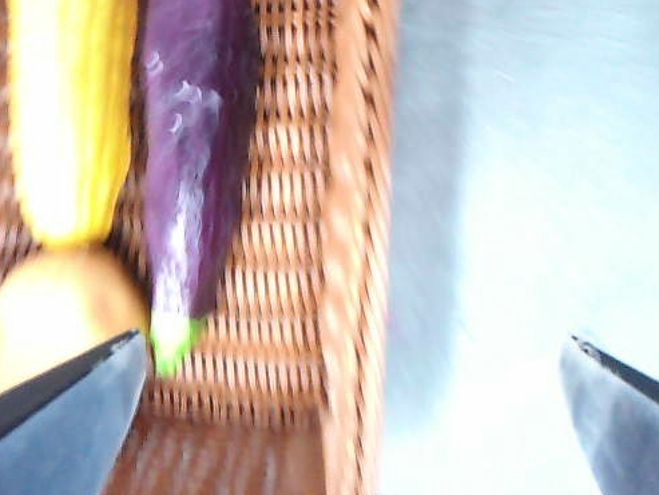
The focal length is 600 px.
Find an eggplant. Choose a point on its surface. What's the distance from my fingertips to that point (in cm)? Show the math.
Where the fingertips would meet: pixel (364, 347), depth ≈ 13.4 cm
Eggplant: pixel (194, 138), depth ≈ 21.8 cm
Ahead = object depth − fingertip depth = 21.8 − 13.4 = 8.4 cm
Right of the fingertips ≈ -6.1 cm
Down from the fingertips ≈ -5.9 cm
Distance = √(ahead² + right² + down²) = √(8.4² + (-6.1)² + (-5.9)²) = 11.9 cm
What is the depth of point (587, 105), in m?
0.24
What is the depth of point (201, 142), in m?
0.22
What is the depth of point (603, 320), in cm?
25.2
